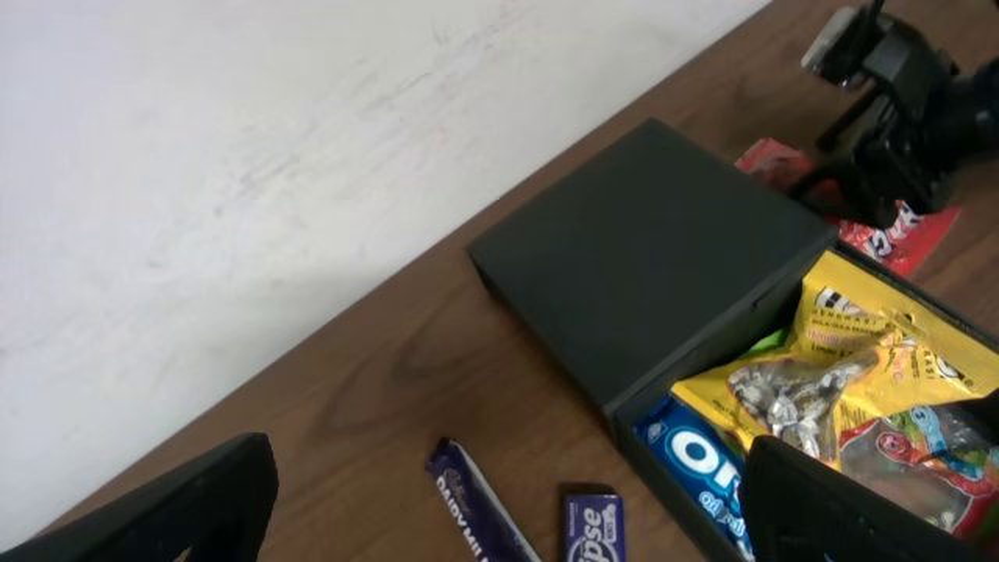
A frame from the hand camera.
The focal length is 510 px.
> The gripper needs to line up with the box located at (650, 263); what side-to-side move does that take? No need to be exact.
Around 105 millimetres to the right.
> How far back from the lens is the box? No need to be exact.
The box sits about 362 millimetres away.
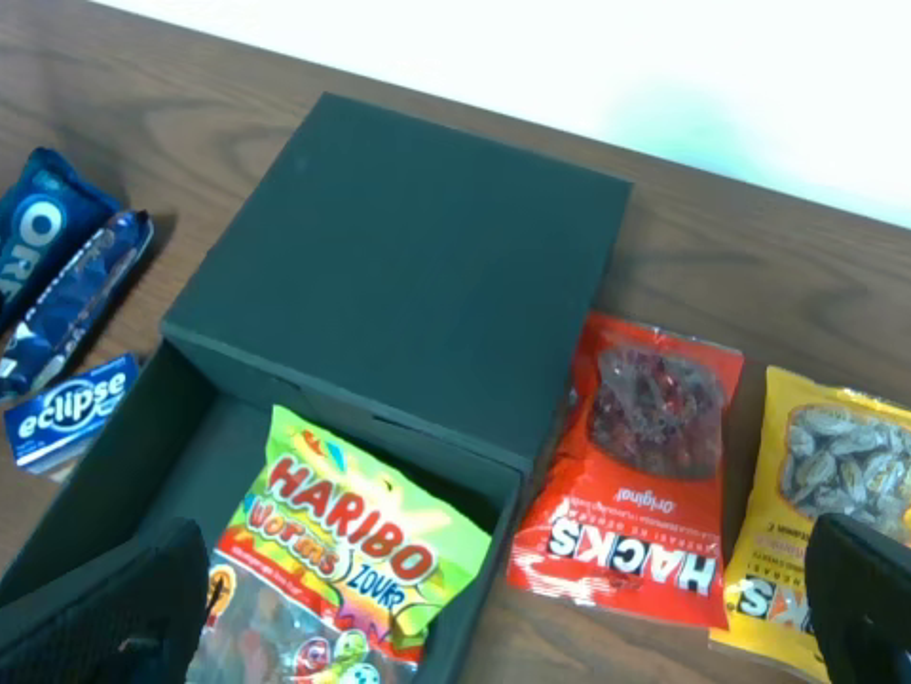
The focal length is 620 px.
> The gripper needs to line up with the yellow packet; what side-to-side move does that take? No need to be exact.
Around 202 millimetres to the right.
> How far back from the lens is the yellow packet? No need to be exact.
The yellow packet sits about 345 millimetres away.
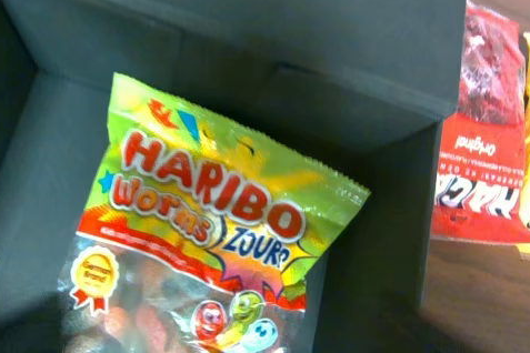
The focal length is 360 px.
> The gripper needs to line up with the packet located at (218, 212); what side-to-side move does that take? No need to be exact.
Around 2 millimetres to the right.
> How far back from the lens is the packet located at (218, 212)? No need to be exact.
The packet located at (218, 212) sits about 189 millimetres away.
